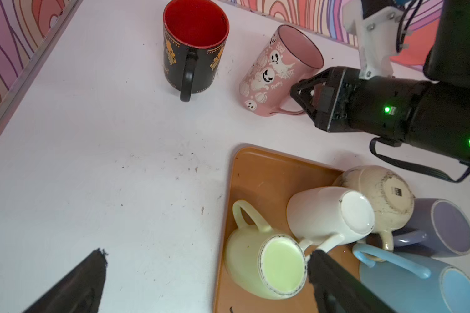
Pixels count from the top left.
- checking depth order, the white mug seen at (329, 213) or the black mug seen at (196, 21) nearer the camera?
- The white mug
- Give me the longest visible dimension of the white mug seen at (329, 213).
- 4.5 inches
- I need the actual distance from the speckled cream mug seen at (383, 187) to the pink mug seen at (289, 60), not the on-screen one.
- 8.8 inches
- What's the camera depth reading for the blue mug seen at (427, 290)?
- 10.4 inches
